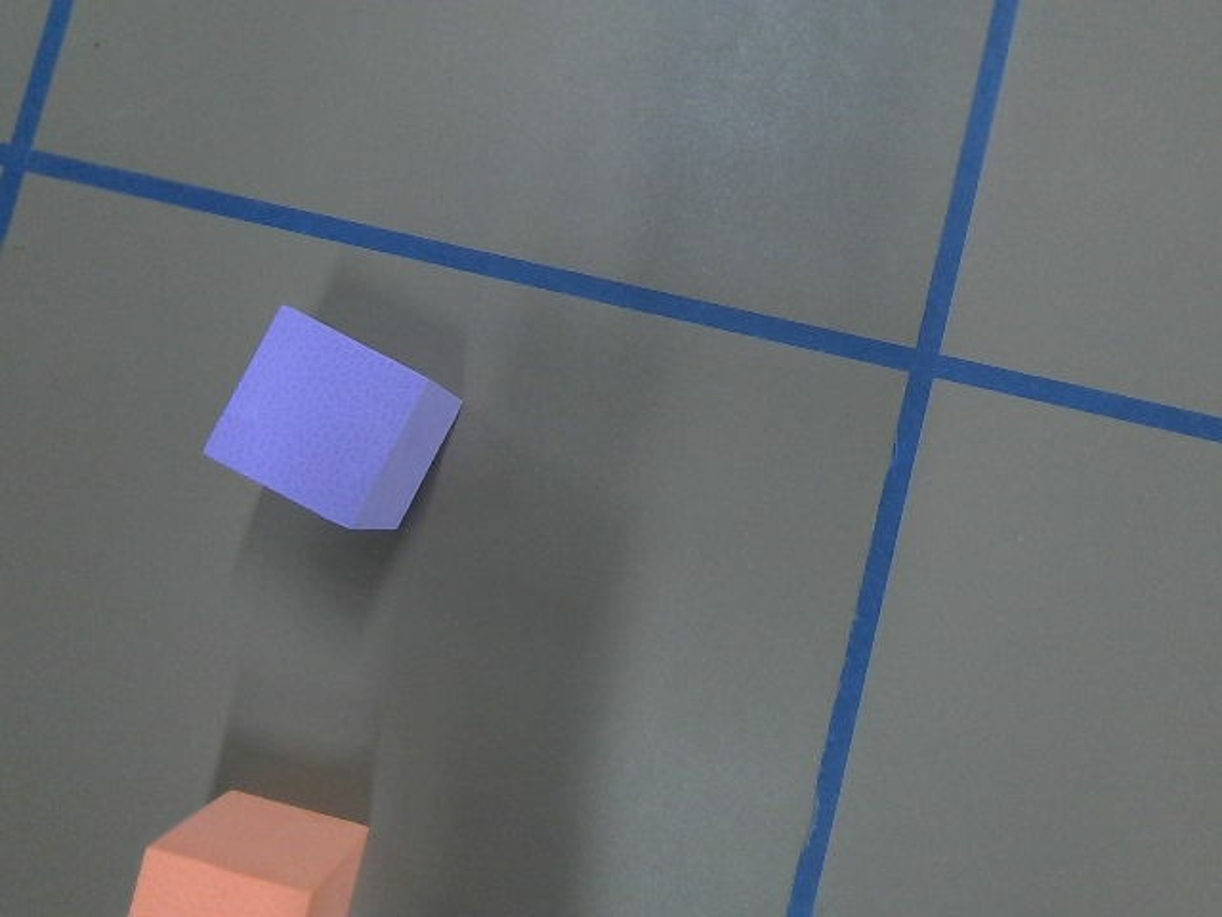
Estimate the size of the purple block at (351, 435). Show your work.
True size ~ 7.7 cm
Edge pixels: (243, 378), (424, 473)
Apparent size = sqrt((424 - 243)**2 + (473 - 378)**2) = 204 px
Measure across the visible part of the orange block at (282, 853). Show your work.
True size ~ 7.9 cm
Edge pixels: (146, 853), (361, 853)
Apparent size = 361 - 146 = 215 px
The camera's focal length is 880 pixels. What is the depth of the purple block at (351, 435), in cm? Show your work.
Depth = focal length * true size / apparent size = 880 * 7.7 / 204 = 33.2 cm
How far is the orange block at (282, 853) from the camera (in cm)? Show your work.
Depth = focal length * true size / apparent size = 880 * 7.9 / 215 = 32.3 cm
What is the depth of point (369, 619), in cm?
36.9
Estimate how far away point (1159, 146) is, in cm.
37.4
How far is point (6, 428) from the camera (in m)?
0.379
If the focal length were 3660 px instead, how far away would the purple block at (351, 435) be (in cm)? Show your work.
Depth = focal length * true size / apparent size = 3660 * 7.7 / 204 = 138.1 cm
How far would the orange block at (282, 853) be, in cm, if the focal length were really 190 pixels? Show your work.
Depth = focal length * true size / apparent size = 190 * 7.9 / 215 = 7.0 cm
